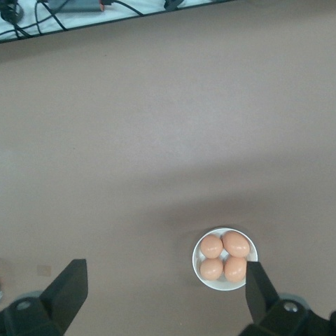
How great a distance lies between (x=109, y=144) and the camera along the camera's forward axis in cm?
53.8

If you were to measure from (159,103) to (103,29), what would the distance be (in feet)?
0.57

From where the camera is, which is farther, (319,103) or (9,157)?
(9,157)

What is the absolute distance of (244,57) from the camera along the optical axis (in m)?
0.50

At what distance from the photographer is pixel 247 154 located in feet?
1.68

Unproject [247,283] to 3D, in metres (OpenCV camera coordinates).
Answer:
(0.042, 0.062, 0.141)

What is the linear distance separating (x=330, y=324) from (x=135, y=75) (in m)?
0.50

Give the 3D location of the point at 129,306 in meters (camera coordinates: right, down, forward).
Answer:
(-0.080, 0.286, 0.562)

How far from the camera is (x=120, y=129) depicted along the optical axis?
0.53 metres

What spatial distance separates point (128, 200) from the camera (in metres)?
0.54

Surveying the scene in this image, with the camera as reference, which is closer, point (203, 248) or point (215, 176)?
point (203, 248)

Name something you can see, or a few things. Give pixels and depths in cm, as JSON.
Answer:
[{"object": "bowl", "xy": [225, 256], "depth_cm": 51.5}]

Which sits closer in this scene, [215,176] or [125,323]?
[215,176]

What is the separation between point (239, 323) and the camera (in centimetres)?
54.2

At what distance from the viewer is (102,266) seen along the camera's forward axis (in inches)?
22.08

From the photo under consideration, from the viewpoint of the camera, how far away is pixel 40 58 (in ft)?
1.77

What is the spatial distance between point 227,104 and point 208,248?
270 millimetres

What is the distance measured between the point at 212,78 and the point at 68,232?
0.42m
